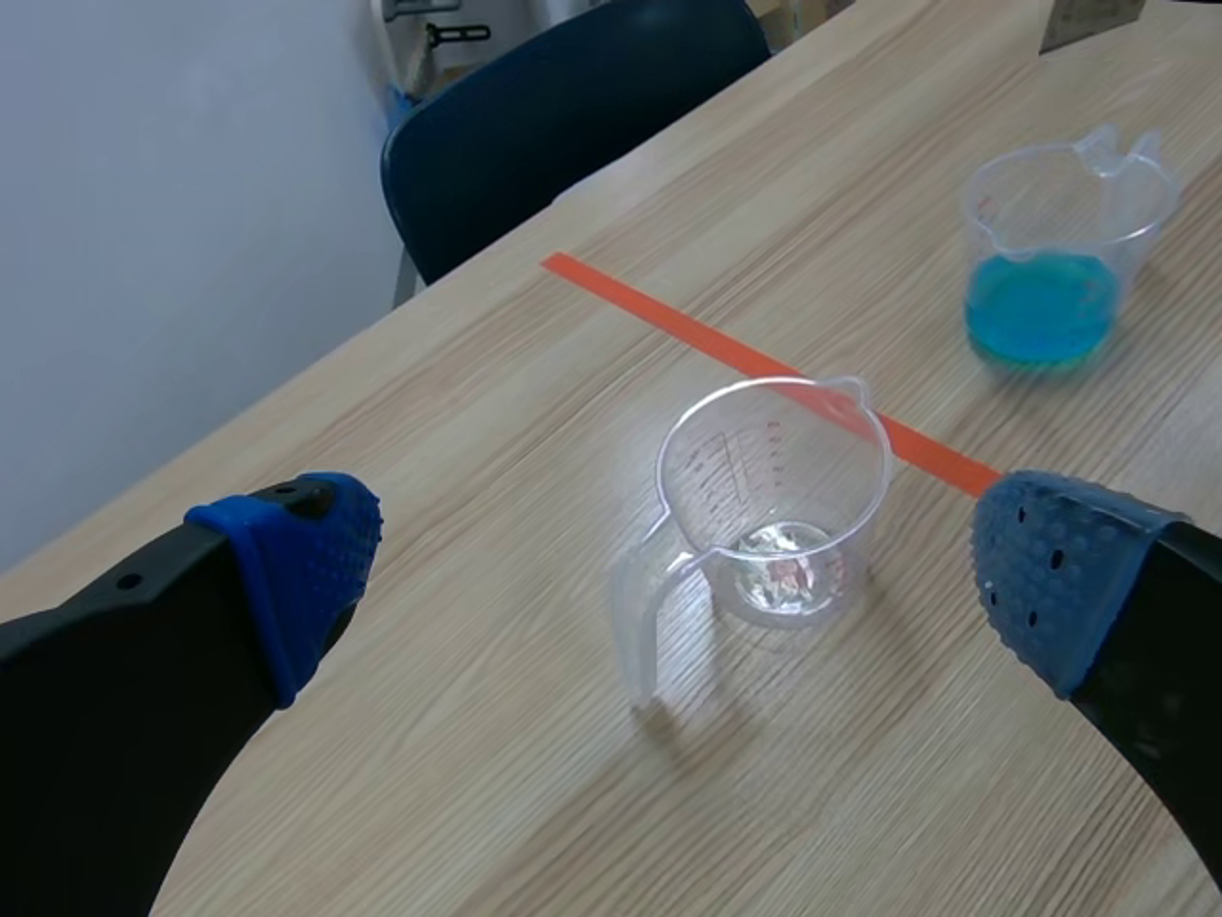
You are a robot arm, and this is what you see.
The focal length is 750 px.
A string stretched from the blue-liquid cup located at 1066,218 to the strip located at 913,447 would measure 16.6 centimeters.
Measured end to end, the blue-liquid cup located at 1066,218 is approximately 11.3 centimeters.
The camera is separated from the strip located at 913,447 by 39.6 centimeters.
